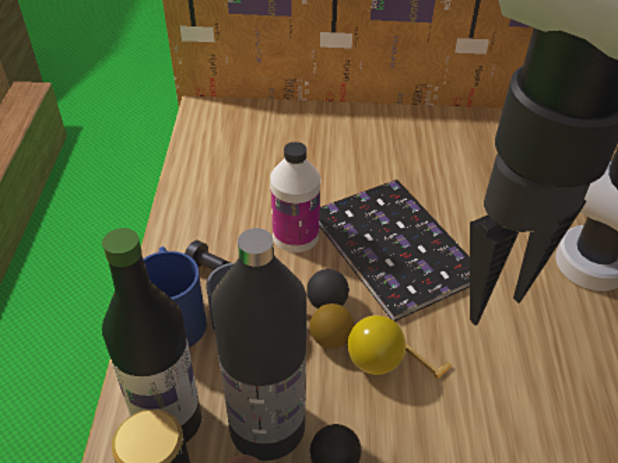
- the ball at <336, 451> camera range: 72.7 centimetres.
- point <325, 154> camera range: 115.8 centimetres.
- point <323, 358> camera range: 87.2 centimetres.
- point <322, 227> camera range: 103.2 centimetres.
